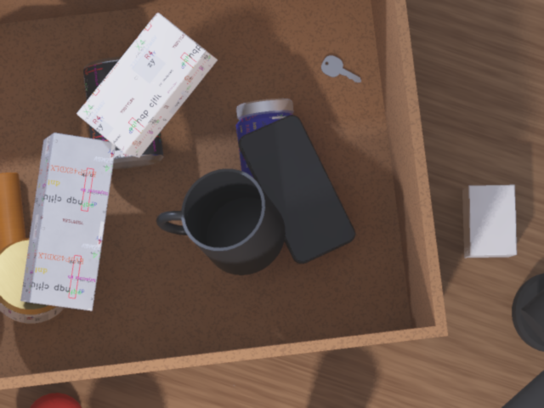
What's the depth to the phone @ <297, 188>, in feet? No need to be exact.
Answer: 6 feet
Checking: how far is the mug @ <229, 222> from the box @ <489, 221>, in feet? No need to be exact.
Answer: 1 foot
Using depth, how far is pixel <354, 359> from the key @ <337, 69>, in feet? No need to be exact.
Answer: 1 foot
How far does the key @ <337, 69> lie from the point of view of this shot, in feet? No need to be exact.
Answer: 6 feet
How far does the box @ <489, 221> lie from the point of view of this shot, in feet? No need to be exact.
Answer: 6 feet
